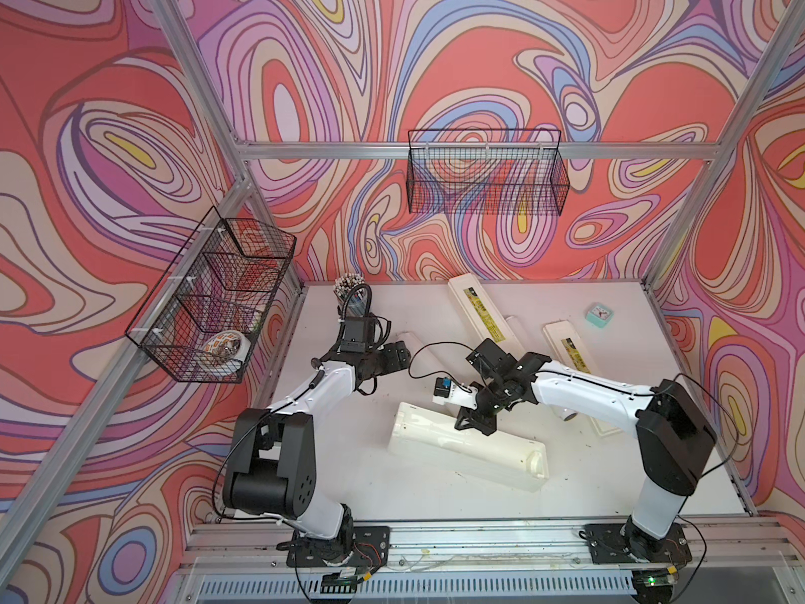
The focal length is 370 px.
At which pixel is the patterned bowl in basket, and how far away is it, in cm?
(234, 344), 74.0 cm
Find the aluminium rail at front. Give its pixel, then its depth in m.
(420, 551), 0.748 m
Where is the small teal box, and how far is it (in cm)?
(598, 315), 111.2 cm
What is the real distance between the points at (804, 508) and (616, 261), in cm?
76.1
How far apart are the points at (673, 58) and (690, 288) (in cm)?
58.0
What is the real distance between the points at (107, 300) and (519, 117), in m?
0.891
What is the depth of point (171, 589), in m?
0.716
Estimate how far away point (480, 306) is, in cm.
104.9
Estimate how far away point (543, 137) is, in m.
0.918
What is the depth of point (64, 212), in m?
0.525
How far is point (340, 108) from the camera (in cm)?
85.6
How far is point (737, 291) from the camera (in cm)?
87.1
